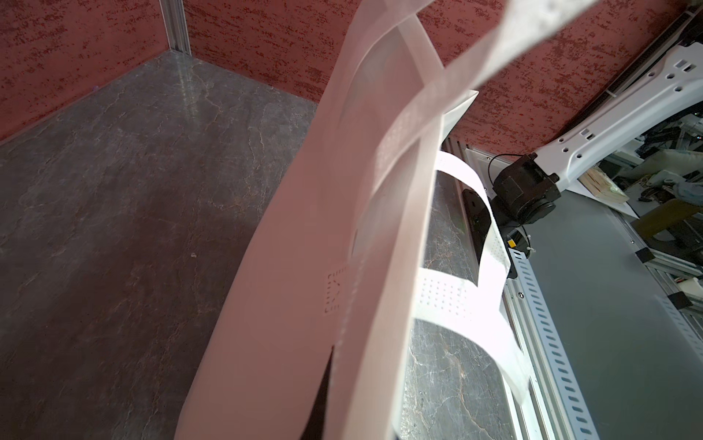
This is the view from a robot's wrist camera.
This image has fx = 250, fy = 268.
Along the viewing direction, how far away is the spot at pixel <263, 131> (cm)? 49.3 centimetres
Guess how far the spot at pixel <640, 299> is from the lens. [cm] 52.4 centimetres
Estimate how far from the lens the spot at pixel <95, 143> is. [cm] 36.4 centimetres
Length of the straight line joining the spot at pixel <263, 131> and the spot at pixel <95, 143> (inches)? 9.8 inches
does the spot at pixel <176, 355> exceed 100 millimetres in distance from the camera Yes
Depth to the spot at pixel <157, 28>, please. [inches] 21.8 inches
